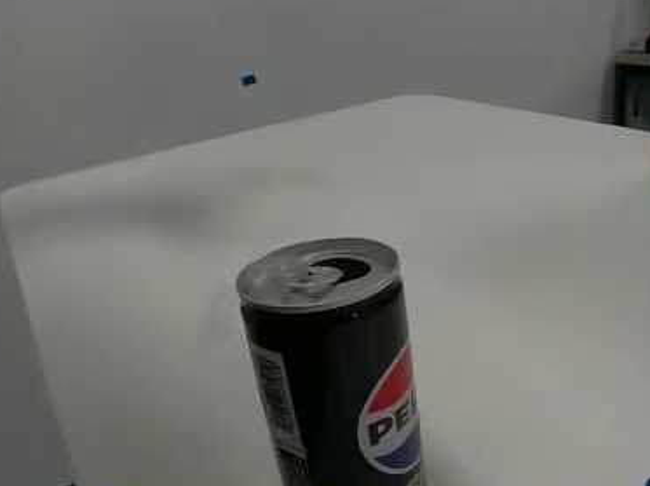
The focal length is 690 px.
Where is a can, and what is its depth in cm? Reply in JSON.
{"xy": [331, 359], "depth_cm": 20.1}
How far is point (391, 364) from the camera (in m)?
0.211
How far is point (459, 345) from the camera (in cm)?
36.7
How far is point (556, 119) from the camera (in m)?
0.790
